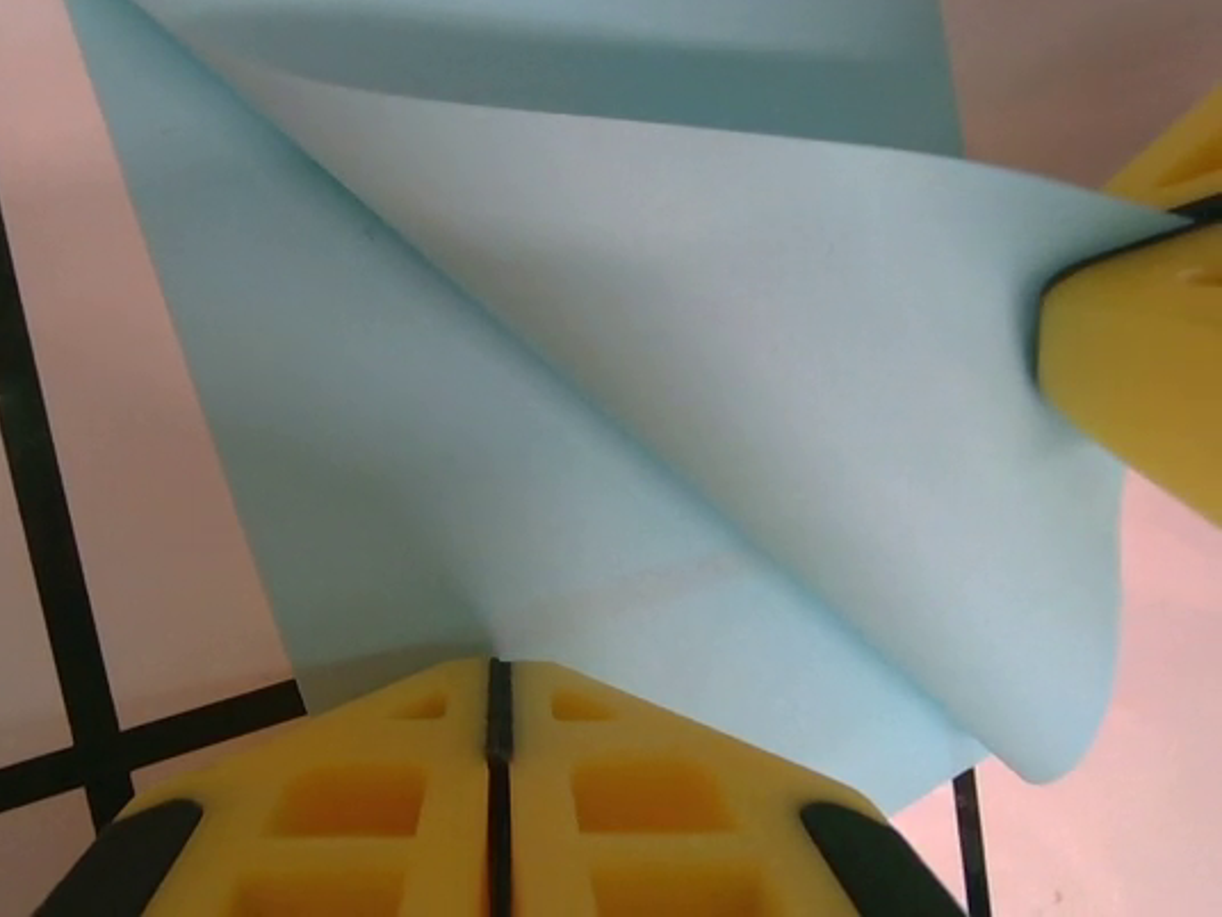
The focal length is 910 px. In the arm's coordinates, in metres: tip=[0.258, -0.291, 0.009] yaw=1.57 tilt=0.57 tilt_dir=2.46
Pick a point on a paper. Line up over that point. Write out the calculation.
Paper: at (828, 539)
Spot straight below the gripper: (493, 695)
Offset right in the image ≈ 0.033 m
Offset up in the image ≈ 0.016 m
Image right, in the arm's axes = (cos(yaw), sin(yaw)) = (cos(1.57), sin(1.57)) = (0.001, 1.000)
Image up, in the arm's axes = (-sin(yaw), cos(yaw)) = (-1.000, 0.001)
Move = offset right × image right + offset up × image up = 0.033 × (0.001, 1.000) + 0.016 × (-1.000, 0.001) = (-0.016, 0.033) m
Target = tip + move = (0.258, -0.291) + (-0.016, 0.033) = (0.242, -0.258) m
Distance to move = √((-0.016)² + 0.033²) = 0.037 m
Lined up to begin with (within 0.02 m)? 0.037 ≥ 0.02, so no
